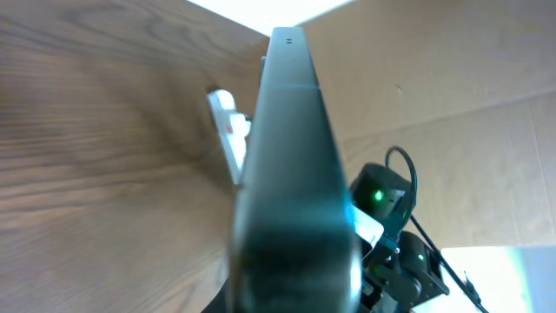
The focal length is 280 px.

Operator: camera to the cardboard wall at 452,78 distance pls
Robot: 30.4 in
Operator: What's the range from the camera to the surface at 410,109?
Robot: 32.9 in
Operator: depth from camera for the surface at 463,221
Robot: 32.5 in
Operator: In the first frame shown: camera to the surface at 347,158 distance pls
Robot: 37.3 in
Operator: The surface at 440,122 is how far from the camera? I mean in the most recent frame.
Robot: 31.8 in
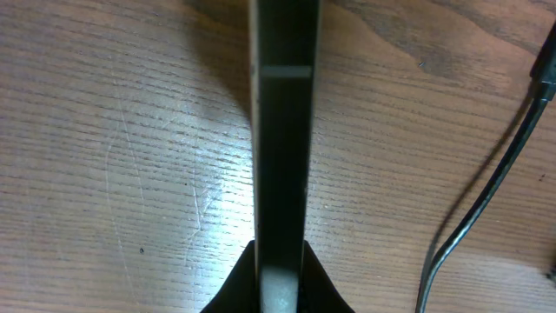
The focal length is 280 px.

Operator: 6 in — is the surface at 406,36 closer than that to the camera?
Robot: Yes
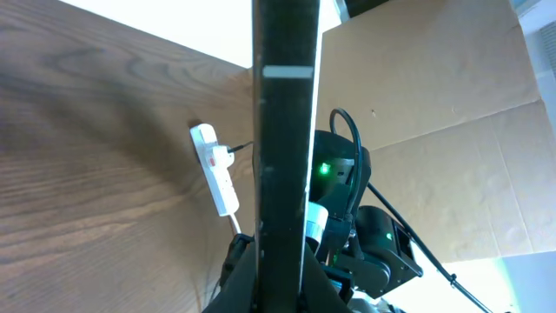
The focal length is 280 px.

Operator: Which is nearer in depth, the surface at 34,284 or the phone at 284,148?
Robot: The phone at 284,148
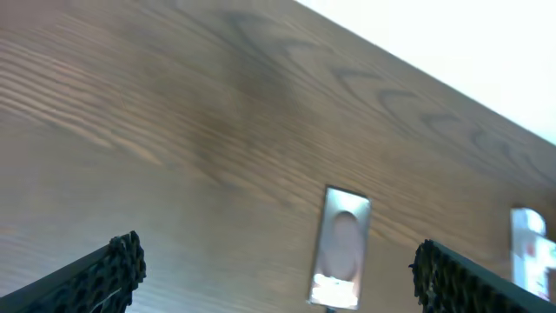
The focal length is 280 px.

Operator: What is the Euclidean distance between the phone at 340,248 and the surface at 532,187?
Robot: 20.0 in
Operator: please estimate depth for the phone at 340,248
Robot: 16.0 in
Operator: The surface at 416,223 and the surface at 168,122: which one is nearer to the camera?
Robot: The surface at 168,122
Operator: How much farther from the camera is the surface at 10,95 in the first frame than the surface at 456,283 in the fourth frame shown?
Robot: 8.6 in
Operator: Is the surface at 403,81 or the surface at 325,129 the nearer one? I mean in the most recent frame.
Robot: The surface at 325,129
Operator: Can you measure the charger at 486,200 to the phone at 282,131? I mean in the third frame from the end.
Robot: 5.7 in
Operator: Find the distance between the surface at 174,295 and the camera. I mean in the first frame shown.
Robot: 16.8 in
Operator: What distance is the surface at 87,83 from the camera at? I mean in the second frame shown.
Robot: 4.1 in
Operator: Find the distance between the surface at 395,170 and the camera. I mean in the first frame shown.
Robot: 34.4 in
